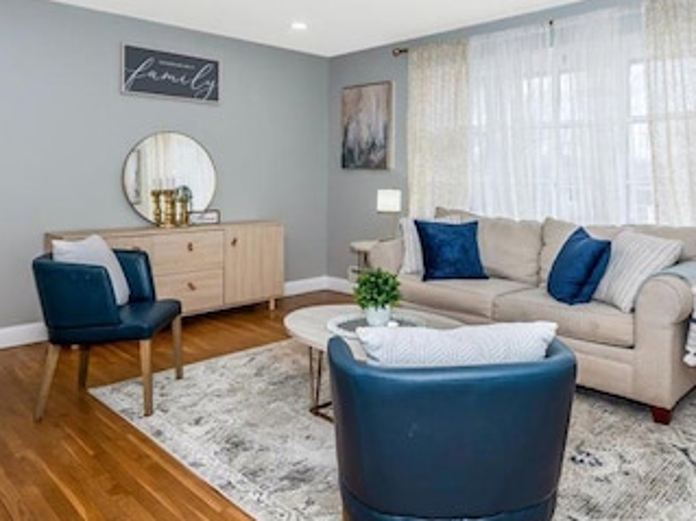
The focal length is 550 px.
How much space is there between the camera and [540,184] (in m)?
4.25

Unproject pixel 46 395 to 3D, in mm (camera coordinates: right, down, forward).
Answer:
(-1541, 664, 3138)

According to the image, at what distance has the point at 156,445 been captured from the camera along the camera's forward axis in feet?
9.37

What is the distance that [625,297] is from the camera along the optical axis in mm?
2960

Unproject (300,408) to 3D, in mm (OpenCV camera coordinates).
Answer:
(-242, 786, 3200)

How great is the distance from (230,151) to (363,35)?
5.68 ft

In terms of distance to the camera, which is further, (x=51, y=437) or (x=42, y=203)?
(x=42, y=203)

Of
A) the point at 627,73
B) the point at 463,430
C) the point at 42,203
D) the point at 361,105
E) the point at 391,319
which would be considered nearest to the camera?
the point at 463,430

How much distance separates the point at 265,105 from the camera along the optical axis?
5604 mm

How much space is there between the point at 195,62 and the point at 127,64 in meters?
0.62

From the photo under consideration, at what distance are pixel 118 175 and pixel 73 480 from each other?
289 centimetres

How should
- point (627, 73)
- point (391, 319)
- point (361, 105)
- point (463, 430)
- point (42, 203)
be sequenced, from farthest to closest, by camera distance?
point (361, 105), point (42, 203), point (627, 73), point (391, 319), point (463, 430)

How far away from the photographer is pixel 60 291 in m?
3.07

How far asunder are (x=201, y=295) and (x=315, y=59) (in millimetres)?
2875

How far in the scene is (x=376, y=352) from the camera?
1.49m

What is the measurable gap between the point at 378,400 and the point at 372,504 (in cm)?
31

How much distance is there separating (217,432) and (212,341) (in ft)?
5.31

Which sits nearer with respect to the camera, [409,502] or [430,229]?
[409,502]

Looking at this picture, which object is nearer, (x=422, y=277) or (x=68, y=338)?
(x=68, y=338)

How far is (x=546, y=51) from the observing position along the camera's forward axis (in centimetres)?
406

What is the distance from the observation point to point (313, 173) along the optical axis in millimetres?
6130

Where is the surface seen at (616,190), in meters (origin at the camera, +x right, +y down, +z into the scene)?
(1.97, -0.52, 3.77)

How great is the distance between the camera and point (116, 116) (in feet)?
15.5
